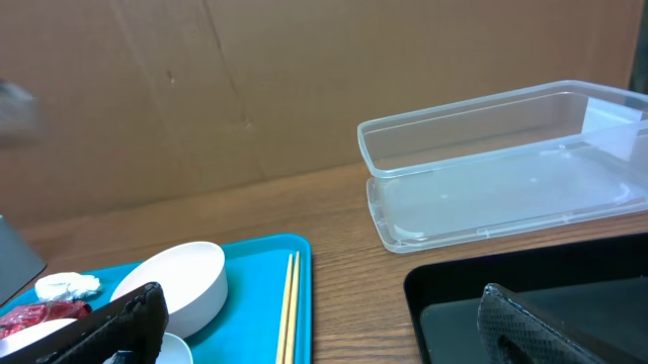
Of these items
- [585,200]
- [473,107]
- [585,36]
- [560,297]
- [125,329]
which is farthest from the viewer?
[585,36]

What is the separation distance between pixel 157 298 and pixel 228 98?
536 mm

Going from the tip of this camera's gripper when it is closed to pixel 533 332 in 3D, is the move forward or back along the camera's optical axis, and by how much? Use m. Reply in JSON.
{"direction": "back", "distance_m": 0.023}

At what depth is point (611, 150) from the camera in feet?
1.091

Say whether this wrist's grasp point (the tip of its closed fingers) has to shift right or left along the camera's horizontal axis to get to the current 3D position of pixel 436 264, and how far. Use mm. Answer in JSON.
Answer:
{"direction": "right", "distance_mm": 103}

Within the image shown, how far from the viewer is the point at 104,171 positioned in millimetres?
648

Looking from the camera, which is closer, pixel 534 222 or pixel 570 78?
pixel 534 222

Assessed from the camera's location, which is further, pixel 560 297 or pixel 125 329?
pixel 560 297

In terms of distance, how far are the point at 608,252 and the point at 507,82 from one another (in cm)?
38.6

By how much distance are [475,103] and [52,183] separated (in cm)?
80.1

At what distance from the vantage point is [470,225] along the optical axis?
38.3 centimetres

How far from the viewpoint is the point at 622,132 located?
12.54 inches

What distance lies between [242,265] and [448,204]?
0.857 ft

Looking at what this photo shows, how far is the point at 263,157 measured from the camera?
636 mm

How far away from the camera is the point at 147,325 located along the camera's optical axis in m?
0.085

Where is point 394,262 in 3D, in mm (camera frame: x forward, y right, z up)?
(372, 83, -93)

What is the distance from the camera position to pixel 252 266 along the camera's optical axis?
1.356 ft

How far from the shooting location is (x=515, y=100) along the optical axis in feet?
1.563

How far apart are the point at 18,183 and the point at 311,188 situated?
0.601 metres

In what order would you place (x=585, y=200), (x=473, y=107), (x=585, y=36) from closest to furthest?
(x=585, y=200) → (x=473, y=107) → (x=585, y=36)

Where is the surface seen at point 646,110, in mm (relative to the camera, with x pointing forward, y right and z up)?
(368, 367, 79)

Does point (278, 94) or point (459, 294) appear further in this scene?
point (278, 94)

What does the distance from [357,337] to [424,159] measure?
1.007 feet

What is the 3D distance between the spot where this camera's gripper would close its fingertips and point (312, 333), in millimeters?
239

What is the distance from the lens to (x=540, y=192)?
14.13 inches

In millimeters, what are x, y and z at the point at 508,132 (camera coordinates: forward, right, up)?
(500, 287, 73)

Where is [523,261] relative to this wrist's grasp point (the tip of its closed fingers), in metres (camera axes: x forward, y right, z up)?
(0.190, 0.177, -0.036)
